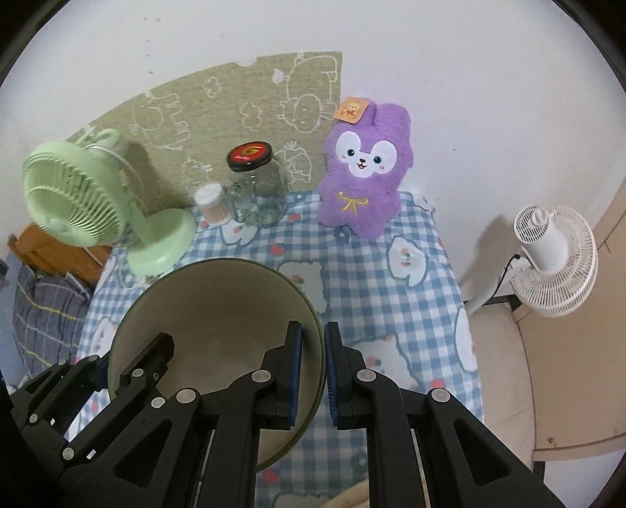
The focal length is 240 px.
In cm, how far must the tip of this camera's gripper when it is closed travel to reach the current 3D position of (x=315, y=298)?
21.5

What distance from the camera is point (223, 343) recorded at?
159mm

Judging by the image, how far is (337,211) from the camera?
0.373 m

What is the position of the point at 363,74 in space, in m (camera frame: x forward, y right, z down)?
(0.273, 0.079, -0.296)

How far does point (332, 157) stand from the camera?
339 mm

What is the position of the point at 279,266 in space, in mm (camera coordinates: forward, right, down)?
(380, -50, -2)

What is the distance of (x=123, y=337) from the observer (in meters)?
0.111

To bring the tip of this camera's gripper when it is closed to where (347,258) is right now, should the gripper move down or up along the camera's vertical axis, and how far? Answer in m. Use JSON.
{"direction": "up", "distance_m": 0.052}

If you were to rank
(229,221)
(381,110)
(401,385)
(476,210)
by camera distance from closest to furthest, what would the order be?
(401,385) → (381,110) → (229,221) → (476,210)

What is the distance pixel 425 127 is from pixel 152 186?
56.6 cm

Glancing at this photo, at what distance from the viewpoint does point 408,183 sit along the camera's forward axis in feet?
1.480

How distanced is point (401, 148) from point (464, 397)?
36.1 centimetres

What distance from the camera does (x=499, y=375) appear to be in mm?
838

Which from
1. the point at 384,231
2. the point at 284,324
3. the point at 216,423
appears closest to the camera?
the point at 216,423

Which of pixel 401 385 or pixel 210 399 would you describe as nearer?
pixel 210 399

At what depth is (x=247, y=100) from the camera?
30.8 cm

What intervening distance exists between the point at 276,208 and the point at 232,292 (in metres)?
0.276

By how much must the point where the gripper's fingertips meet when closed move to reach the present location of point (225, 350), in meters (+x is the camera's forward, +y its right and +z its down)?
(0.029, -0.062, 0.023)

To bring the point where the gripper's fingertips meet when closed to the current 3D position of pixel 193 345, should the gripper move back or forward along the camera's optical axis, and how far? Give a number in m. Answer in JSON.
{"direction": "forward", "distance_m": 0.023}

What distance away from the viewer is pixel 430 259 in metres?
0.356

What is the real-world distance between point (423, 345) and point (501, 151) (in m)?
0.440

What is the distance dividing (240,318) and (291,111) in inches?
13.26

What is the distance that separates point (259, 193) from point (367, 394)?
34.3cm

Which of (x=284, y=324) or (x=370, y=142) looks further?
(x=370, y=142)

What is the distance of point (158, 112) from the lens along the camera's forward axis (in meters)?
0.293

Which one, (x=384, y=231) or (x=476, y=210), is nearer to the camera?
(x=384, y=231)

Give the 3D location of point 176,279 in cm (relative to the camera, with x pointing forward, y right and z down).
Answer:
(14.3, -9.0, 0.7)
